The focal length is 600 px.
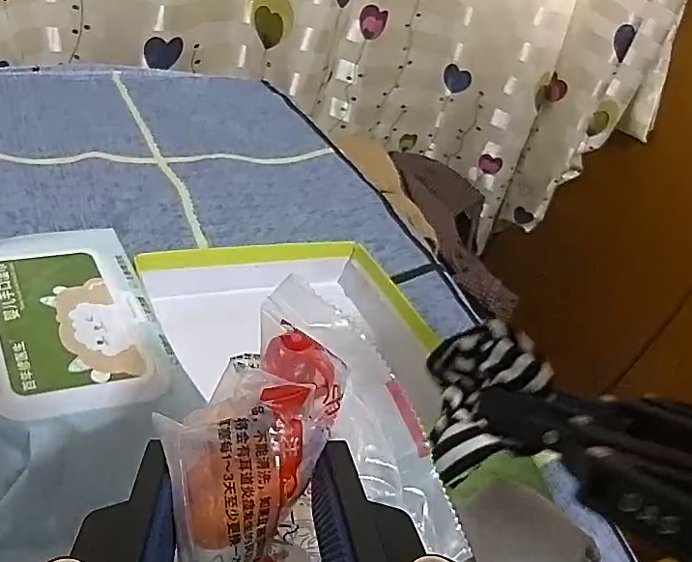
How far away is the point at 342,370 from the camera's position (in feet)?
0.44

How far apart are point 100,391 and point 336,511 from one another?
11.6cm

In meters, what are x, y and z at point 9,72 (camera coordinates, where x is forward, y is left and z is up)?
(0.454, 0.298, 0.196)

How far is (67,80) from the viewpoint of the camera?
478 millimetres

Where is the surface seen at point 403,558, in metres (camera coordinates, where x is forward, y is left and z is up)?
(0.083, -0.010, -0.042)

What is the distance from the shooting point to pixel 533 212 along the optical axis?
1.02 metres

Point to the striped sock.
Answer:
(482, 375)

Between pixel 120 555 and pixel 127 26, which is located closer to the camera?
pixel 120 555

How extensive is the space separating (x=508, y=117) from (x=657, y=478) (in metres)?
0.85

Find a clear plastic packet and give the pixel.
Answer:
[260,434]

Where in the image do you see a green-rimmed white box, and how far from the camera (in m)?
[245,262], 0.337 m

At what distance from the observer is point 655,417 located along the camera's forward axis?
215 millimetres

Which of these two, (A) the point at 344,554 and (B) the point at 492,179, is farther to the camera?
(B) the point at 492,179

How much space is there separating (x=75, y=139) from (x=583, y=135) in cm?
78.9

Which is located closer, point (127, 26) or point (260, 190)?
point (260, 190)

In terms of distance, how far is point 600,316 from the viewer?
3.319 feet

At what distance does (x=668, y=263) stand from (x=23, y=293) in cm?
97.2

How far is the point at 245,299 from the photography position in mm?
344

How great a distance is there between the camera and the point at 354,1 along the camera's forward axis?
0.69 meters

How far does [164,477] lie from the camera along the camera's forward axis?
0.10m
